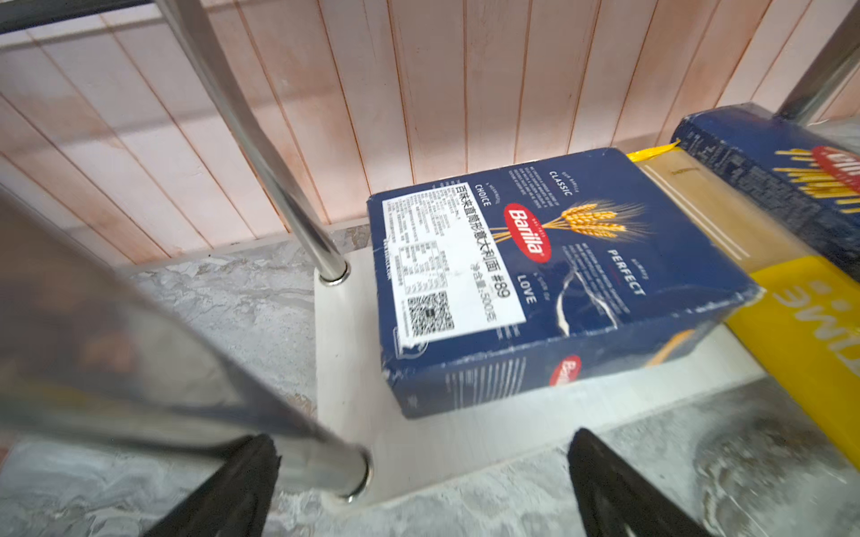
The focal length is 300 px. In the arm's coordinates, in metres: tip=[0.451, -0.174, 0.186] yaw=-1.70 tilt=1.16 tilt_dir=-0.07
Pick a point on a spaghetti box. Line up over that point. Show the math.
Spaghetti box: pixel (551, 276)
Spot straight below the gripper: (449, 506)
Error right in the image ~ 0.070 m
Error up in the image ~ 0.085 m
Image right, in the arm's axes = (cos(yaw), sin(yaw)) = (cos(-1.70), sin(-1.70)) = (-0.129, -0.992)
Image up, in the arm's axes = (-sin(yaw), cos(yaw)) = (0.992, -0.129)
Move = error right * image right + error up * image up = 0.070 * (-0.129, -0.992) + 0.085 * (0.992, -0.129) = (0.075, -0.080) m
Goal = tip + move = (0.451, -0.174) + (0.075, -0.080) = (0.526, -0.254) m
Length of the move = sqrt(0.075**2 + (-0.080)**2) = 0.110 m
Lined up already (within 0.02 m)? 0.110 >= 0.02, so no
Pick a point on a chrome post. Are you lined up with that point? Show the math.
Chrome post: pixel (273, 170)
Spot straight below the gripper: (449, 506)
Error right in the image ~ -0.091 m
Error up in the image ~ 0.152 m
Image right, in the arm's axes = (cos(yaw), sin(yaw)) = (cos(-1.70), sin(-1.70)) = (-0.129, -0.992)
Image up, in the arm's axes = (-sin(yaw), cos(yaw)) = (0.992, -0.129)
Move = error right * image right + error up * image up = -0.091 * (-0.129, -0.992) + 0.152 * (0.992, -0.129) = (0.163, 0.071) m
Goal = tip + move = (0.451, -0.174) + (0.163, 0.071) = (0.614, -0.103) m
Length of the move = sqrt(0.163**2 + 0.071**2) = 0.178 m
Lined up (within 0.02 m)? 0.178 >= 0.02, so no
